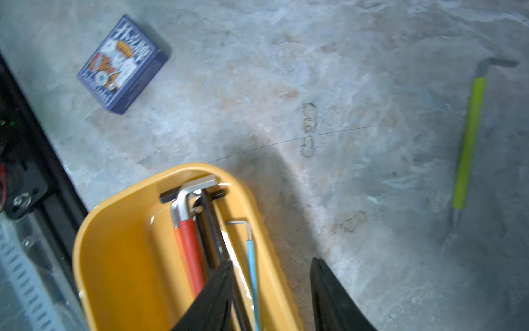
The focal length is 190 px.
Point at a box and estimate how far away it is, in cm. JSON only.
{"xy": [127, 60], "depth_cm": 20.5}
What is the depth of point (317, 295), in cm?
8.5
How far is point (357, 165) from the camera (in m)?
0.193
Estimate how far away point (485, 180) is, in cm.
17.9
